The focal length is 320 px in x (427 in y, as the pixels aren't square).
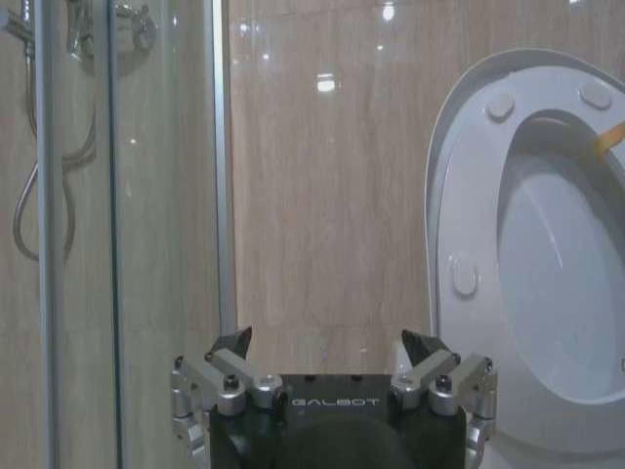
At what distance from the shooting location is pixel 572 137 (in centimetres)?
47.0

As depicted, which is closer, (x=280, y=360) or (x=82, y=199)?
(x=82, y=199)

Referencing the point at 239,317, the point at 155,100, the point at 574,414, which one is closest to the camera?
the point at 574,414

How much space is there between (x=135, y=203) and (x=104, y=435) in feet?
0.780

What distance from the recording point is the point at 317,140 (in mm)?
791

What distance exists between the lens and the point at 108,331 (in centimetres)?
40.8

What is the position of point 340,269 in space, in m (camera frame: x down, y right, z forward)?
(0.049, 0.066, 0.778)

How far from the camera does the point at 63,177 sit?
37.8cm

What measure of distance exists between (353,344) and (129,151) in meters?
0.552

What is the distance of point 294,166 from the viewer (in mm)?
792

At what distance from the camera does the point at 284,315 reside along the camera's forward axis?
0.776 m

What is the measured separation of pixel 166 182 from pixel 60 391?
29.6 centimetres

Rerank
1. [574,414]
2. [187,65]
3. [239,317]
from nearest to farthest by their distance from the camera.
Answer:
[574,414] → [187,65] → [239,317]

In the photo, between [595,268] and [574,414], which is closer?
[574,414]

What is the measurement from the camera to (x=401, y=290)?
770 millimetres

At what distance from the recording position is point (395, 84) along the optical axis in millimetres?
782

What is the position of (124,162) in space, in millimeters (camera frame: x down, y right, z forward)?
(-85, -267, 448)

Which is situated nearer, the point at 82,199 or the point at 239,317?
the point at 82,199

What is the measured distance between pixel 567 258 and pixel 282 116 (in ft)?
2.037

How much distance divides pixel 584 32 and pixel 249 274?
0.924 meters

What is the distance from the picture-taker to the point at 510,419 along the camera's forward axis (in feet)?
1.260

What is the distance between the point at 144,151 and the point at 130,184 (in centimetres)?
5.8

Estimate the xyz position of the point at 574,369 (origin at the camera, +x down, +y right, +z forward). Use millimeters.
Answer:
(137, 378, 451)
